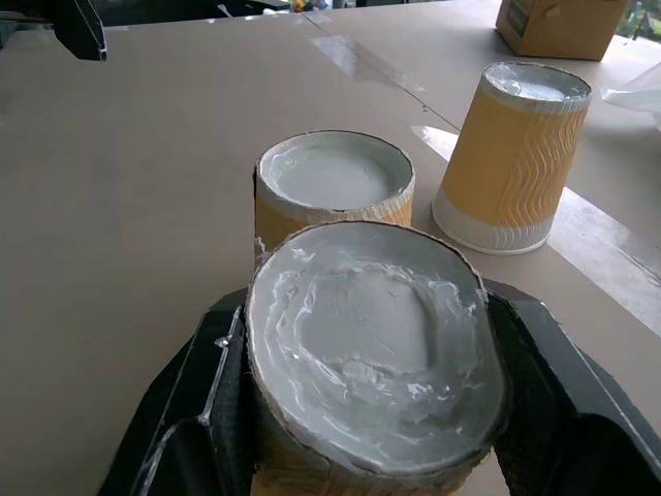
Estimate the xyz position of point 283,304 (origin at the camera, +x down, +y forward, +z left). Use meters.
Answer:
(0.011, 0.081, 0.008)

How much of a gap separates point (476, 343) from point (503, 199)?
159mm

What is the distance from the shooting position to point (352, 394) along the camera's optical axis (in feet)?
0.23

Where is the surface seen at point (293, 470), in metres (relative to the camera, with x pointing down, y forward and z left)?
(0.037, 0.068, 0.005)

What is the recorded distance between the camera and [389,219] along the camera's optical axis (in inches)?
5.23

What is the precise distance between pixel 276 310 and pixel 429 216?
0.636ft

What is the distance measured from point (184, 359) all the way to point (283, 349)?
17mm

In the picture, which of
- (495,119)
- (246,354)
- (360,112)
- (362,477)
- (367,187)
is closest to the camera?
(362,477)

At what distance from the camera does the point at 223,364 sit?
0.07 m

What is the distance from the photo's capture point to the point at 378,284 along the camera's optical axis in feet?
0.29

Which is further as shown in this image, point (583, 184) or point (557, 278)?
point (583, 184)

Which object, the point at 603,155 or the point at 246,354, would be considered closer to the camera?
the point at 246,354

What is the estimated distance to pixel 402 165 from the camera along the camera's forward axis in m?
0.15

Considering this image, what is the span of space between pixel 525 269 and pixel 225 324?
7.67 inches

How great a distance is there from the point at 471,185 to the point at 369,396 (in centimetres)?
18.2

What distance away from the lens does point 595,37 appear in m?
0.45

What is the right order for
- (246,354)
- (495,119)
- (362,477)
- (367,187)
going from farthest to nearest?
(495,119), (367,187), (246,354), (362,477)

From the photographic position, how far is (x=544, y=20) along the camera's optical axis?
0.45 m

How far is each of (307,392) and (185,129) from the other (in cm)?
31.2

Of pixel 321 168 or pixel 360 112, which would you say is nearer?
pixel 321 168

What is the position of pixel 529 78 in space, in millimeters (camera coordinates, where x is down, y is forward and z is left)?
(-89, 206, -104)

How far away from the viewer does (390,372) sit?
73 mm

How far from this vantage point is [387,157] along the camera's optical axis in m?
0.15
